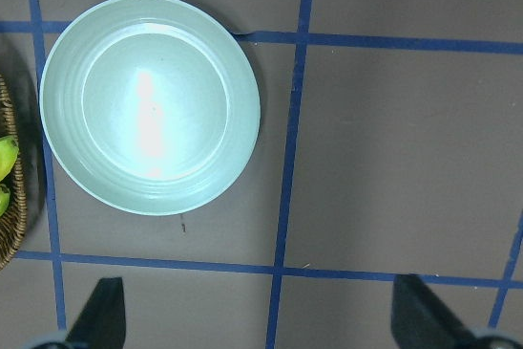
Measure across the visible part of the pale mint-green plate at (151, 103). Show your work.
Real span ≈ 19.6 cm
Edge pixels: (40, 105), (259, 105)
Span in the image = 259 - 40 = 219 px
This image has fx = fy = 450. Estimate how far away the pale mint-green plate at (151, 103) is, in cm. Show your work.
Depth = focal length × real span / span in the image = 450 × 19.6 / 219 = 40.3 cm
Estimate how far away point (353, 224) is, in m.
0.453
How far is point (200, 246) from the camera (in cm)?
46.8
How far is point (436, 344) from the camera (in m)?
0.113
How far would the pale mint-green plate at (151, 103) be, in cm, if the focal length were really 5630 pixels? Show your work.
Depth = focal length × real span / span in the image = 5630 × 19.6 / 219 = 503.9 cm
